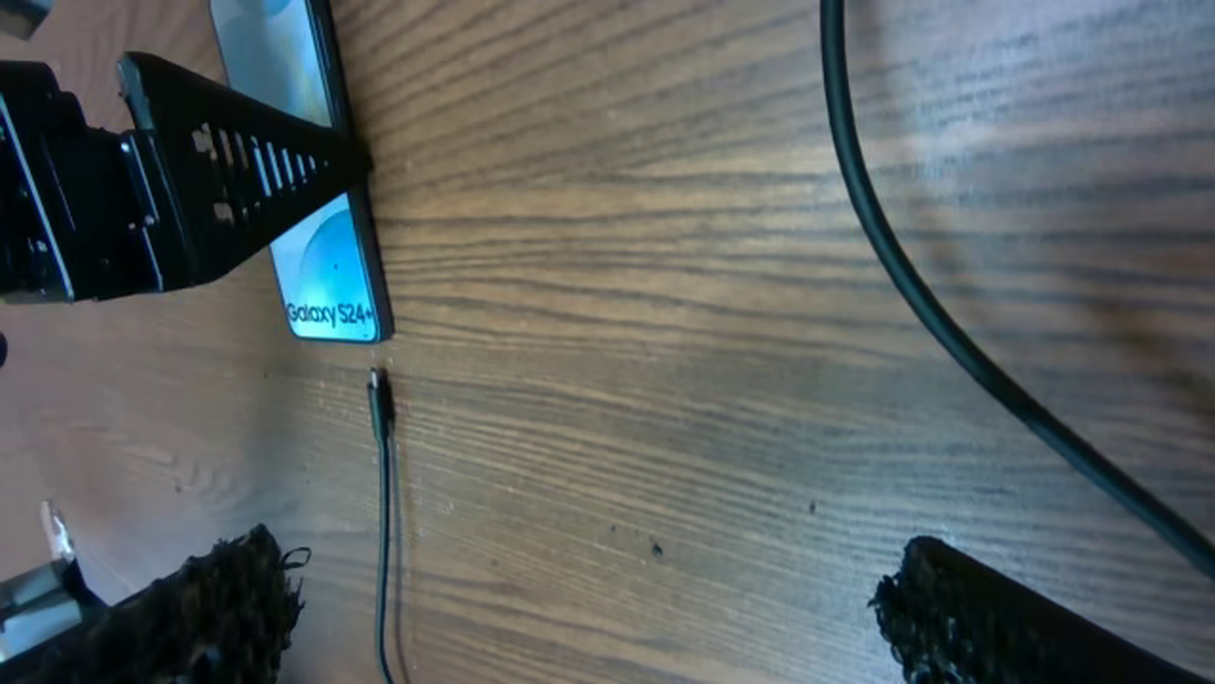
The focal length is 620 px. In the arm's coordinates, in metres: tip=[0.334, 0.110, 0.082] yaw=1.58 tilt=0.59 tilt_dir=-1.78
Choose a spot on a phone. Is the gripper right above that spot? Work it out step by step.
Phone: at (272, 31)
Spot straight below the gripper: (790, 381)
Offset right in the picture ≈ -0.218 m
Offset up in the picture ≈ 0.106 m
Picture right, in the arm's axes = (cos(yaw), sin(yaw)) = (cos(1.58), sin(1.58)) = (-0.009, 1.000)
Picture up, in the arm's axes = (-sin(yaw), cos(yaw)) = (-1.000, -0.009)
Move = offset right × picture right + offset up × picture up = -0.218 × (-0.009, 1.000) + 0.106 × (-1.000, -0.009) = (-0.104, -0.219) m
Goal = tip + move = (0.334, 0.110) + (-0.104, -0.219) = (0.230, -0.109) m
Length of the move = √((-0.104)² + (-0.219)²) = 0.242 m
Lined up (within 0.02 m)? 0.242 ≥ 0.02, so no
